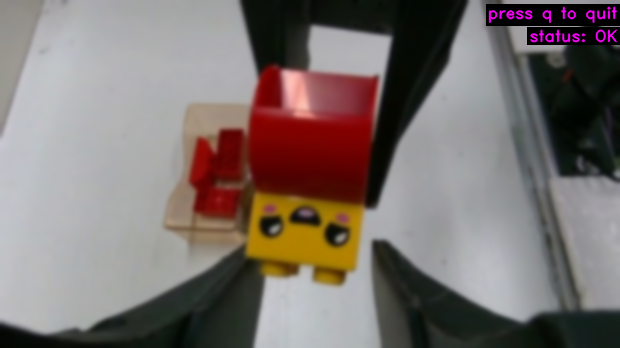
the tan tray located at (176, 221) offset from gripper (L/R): Left: 166mm
